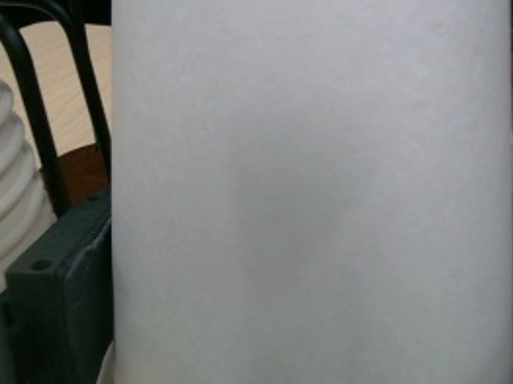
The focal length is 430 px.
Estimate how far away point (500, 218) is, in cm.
6.4
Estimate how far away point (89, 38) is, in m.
0.54
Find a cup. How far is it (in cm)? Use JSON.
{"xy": [310, 181], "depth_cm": 5.4}
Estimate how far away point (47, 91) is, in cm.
40.2
